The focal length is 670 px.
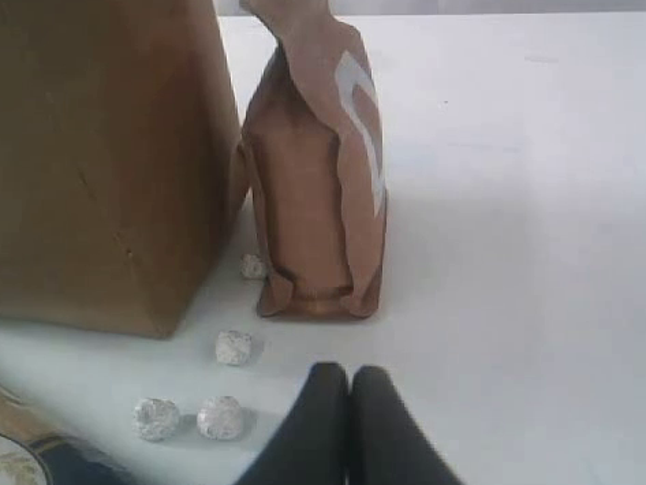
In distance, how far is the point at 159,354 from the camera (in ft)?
1.217

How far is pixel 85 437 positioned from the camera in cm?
33.2

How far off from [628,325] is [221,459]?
0.708ft

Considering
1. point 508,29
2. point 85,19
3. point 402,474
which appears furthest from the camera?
point 508,29

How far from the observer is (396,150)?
1.700ft

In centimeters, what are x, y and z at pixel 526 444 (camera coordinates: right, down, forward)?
(9.1, 9.0, 29.9)

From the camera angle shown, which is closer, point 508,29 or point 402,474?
point 402,474

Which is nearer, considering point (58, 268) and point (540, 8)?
point (58, 268)

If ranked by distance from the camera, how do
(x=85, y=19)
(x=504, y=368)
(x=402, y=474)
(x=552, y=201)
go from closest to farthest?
1. (x=402, y=474)
2. (x=85, y=19)
3. (x=504, y=368)
4. (x=552, y=201)

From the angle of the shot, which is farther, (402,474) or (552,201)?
(552,201)

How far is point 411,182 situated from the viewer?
481 mm

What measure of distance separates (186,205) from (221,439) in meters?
0.123

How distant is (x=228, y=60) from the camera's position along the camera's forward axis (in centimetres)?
67.8

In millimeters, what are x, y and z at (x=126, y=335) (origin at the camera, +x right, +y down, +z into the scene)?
(-111, 53, 388)

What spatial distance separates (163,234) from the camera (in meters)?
0.348

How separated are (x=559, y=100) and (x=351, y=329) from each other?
30.7 centimetres

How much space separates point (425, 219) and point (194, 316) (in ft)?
0.530

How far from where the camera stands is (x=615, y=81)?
0.568 metres

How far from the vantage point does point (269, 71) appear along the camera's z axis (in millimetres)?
292

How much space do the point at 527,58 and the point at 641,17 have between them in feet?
0.481

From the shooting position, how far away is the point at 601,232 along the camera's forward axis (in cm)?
41.0

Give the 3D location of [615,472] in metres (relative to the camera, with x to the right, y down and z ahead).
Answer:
(0.124, 0.097, 0.284)

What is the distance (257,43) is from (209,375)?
0.446 meters
